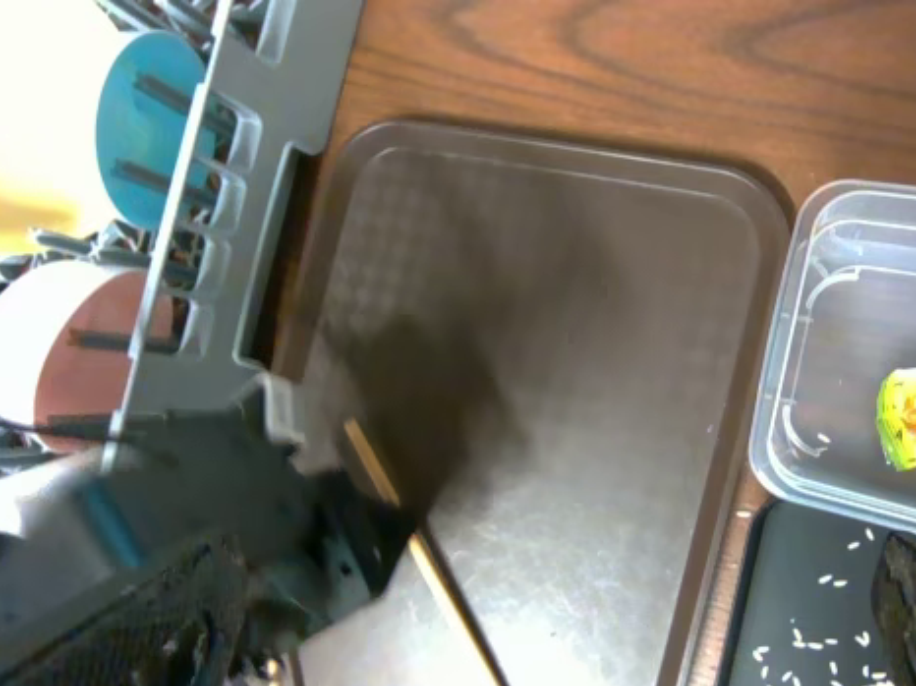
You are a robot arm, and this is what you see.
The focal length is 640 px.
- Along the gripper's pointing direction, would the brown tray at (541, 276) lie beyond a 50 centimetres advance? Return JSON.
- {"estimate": false}
